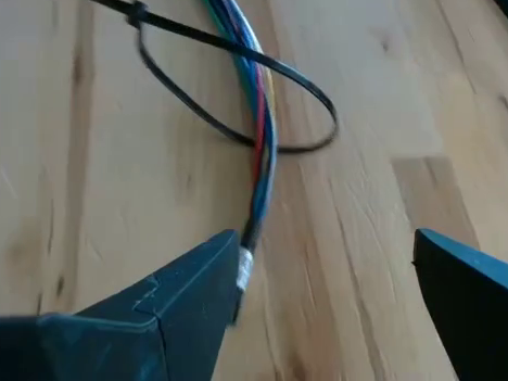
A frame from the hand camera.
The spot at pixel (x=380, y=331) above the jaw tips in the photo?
no
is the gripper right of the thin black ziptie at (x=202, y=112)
yes
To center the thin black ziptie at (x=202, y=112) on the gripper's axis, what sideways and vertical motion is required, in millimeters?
left by 63 millimeters / up by 25 millimeters
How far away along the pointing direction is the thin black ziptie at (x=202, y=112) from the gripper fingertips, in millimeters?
100 millimeters
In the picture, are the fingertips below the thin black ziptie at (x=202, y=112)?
yes
